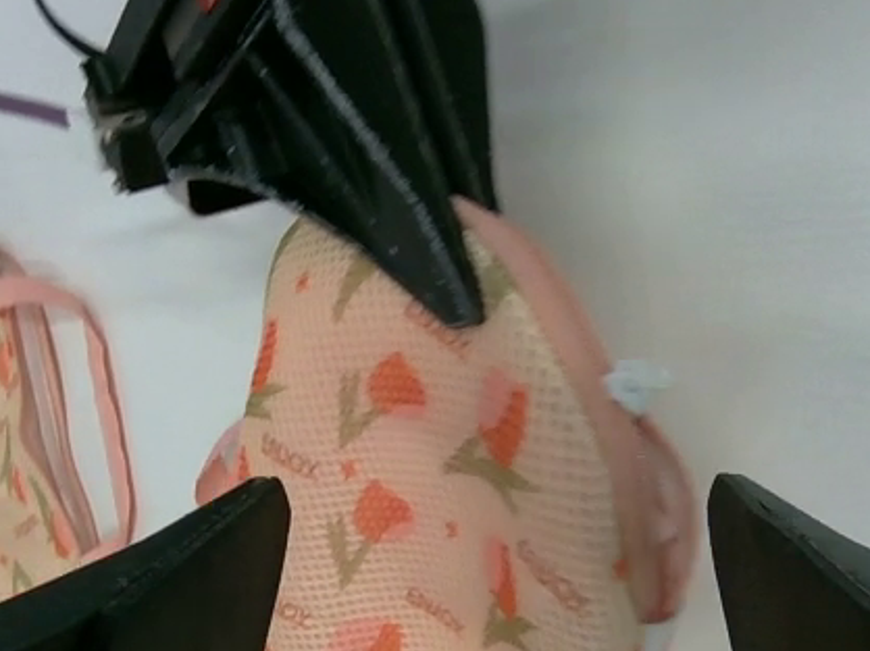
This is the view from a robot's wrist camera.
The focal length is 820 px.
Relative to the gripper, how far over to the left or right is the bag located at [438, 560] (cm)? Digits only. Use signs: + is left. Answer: +1.5
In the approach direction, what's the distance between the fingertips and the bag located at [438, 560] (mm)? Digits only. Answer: 25
